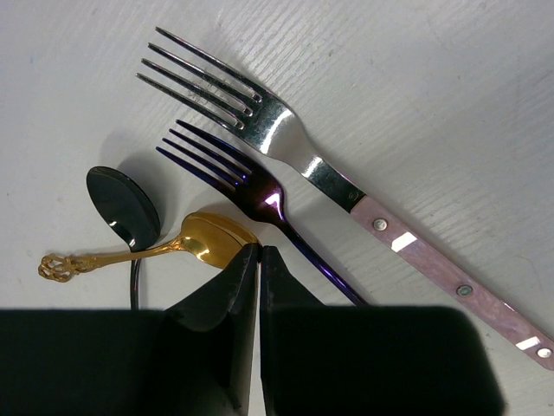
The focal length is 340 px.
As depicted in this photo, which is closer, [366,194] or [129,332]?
[129,332]

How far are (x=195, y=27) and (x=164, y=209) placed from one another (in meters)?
0.085

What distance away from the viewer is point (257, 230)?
0.163m

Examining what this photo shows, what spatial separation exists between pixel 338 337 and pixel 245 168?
123mm

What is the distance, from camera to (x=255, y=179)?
150 millimetres

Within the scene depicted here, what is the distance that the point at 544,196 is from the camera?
0.126 m

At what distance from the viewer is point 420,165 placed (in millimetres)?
133

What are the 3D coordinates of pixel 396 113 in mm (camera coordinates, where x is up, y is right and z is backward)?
(38, 46, -127)

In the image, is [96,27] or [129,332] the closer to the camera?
[129,332]

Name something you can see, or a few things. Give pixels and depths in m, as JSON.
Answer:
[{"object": "pink-handled fork", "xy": [381, 227], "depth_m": 0.140}, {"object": "dark blue fork", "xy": [260, 192], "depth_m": 0.152}, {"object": "desk", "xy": [433, 86], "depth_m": 0.121}, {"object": "gold spoon", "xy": [208, 239], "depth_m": 0.162}, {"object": "black spoon", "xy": [123, 208], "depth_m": 0.156}]

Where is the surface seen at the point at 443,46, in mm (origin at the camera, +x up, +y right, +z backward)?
(57, 59, -115)

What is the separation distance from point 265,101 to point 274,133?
1.3 centimetres

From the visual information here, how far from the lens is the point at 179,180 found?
16.3 cm

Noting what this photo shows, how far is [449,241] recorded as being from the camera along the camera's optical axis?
142mm

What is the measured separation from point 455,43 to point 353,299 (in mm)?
112

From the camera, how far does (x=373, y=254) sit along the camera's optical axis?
0.153m

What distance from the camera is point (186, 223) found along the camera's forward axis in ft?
0.543

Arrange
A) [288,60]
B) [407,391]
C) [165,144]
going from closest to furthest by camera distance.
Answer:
1. [407,391]
2. [288,60]
3. [165,144]
